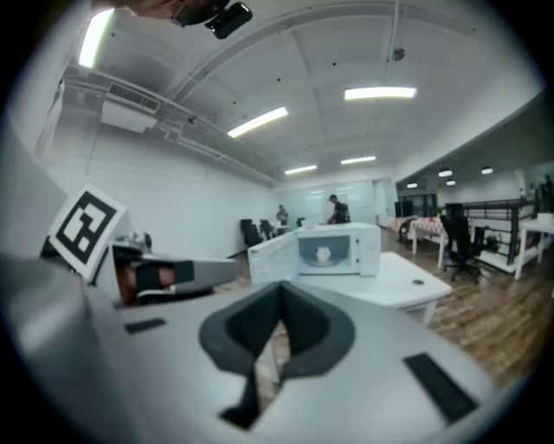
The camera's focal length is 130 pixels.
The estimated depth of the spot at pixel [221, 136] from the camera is 3.43 metres.
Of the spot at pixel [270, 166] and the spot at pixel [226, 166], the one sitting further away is the spot at pixel [270, 166].
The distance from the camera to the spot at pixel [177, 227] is 2.62 metres.
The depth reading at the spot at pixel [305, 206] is 6.22 metres.
